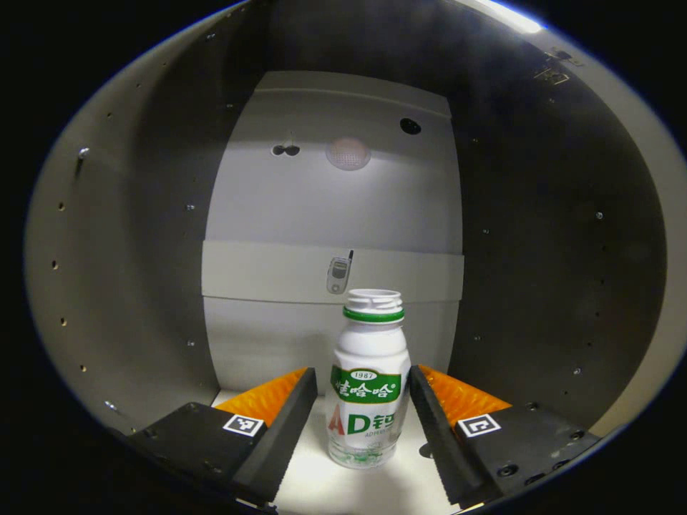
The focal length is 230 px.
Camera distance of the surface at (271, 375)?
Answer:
0.257 meters
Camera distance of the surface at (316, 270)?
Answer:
0.263 meters
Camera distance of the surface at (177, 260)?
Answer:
0.184 meters
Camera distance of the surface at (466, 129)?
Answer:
0.274 meters
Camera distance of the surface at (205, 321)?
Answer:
0.245 meters
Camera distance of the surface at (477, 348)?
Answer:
0.245 meters
